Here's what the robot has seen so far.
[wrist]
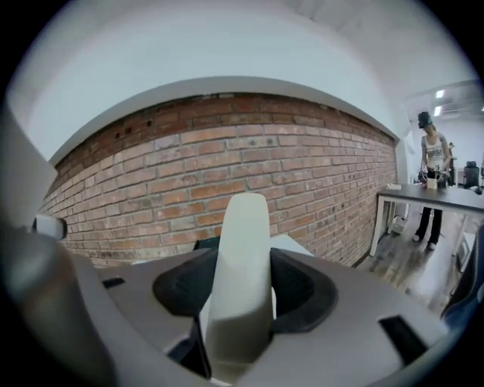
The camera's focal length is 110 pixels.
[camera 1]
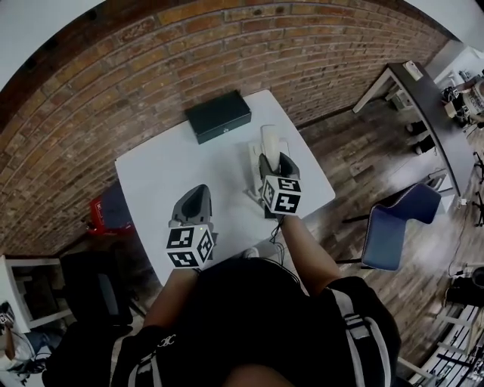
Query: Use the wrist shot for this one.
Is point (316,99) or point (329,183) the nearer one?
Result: point (316,99)
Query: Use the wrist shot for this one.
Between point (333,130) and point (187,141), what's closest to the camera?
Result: point (187,141)
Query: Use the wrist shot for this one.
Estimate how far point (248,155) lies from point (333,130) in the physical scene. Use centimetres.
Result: 63.6
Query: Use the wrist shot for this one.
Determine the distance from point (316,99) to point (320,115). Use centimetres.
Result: 13.0
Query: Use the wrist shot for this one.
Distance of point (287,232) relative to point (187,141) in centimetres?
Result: 65.2
